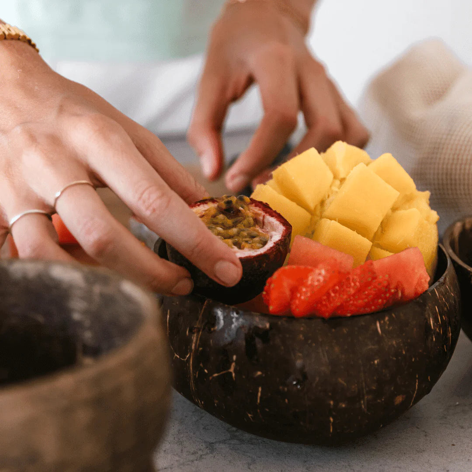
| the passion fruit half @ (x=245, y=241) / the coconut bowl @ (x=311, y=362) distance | 6.1 cm |
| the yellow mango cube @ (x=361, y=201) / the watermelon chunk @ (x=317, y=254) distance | 3.7 cm |
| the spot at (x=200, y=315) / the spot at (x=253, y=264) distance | 3.1 cm |
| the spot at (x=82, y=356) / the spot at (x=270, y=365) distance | 9.5 cm |
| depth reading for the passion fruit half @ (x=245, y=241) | 34.6 cm |
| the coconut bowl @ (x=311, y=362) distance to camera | 32.1 cm |
